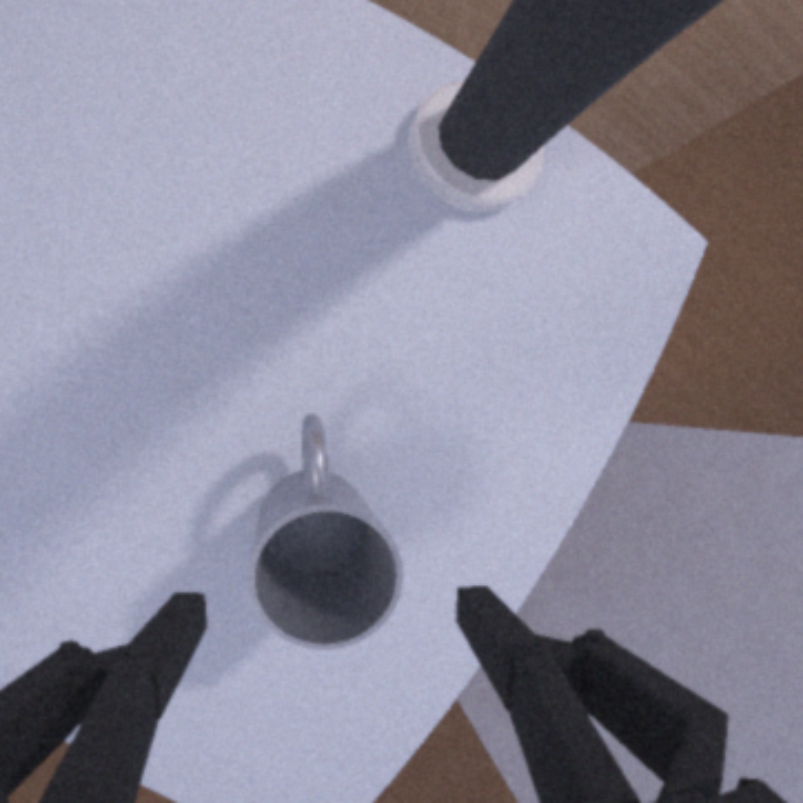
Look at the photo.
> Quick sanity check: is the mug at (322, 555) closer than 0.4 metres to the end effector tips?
Yes
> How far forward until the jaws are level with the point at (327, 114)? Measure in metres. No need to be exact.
0.20 metres
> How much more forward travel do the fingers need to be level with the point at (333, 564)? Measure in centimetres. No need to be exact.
20 centimetres
